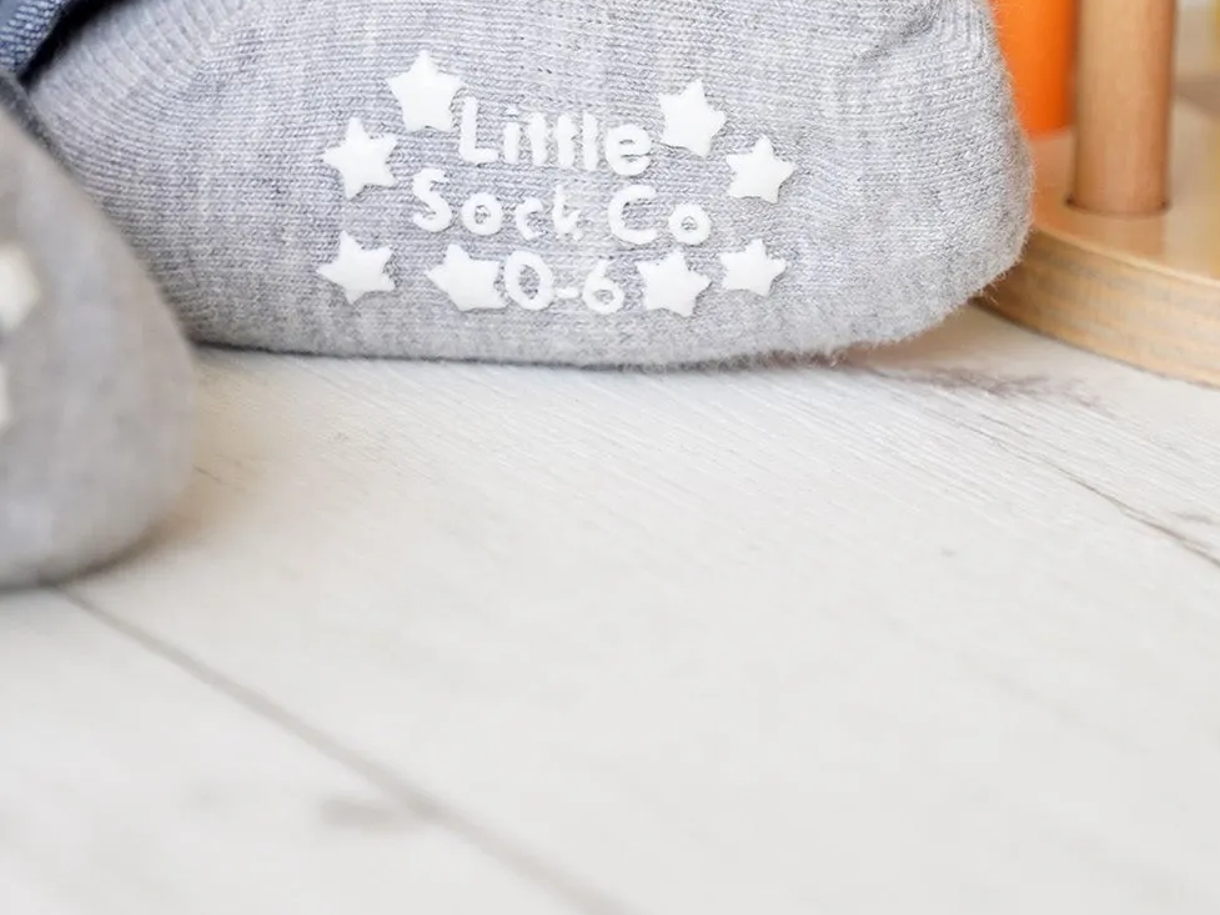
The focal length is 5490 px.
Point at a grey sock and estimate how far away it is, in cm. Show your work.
Position in the image: (552, 124)
Edges: (43, 116), (1017, 139)
Apparent size = √((1017 - 43)² + (139 - 116)²) = 974 px
Physical size ≈ 10.8 cm
Depth = focal length · physical size / apparent size = 5490 · 10.8 / 974 = 60.9 cm
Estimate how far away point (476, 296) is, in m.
0.61
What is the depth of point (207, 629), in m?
0.56
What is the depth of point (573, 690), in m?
0.55
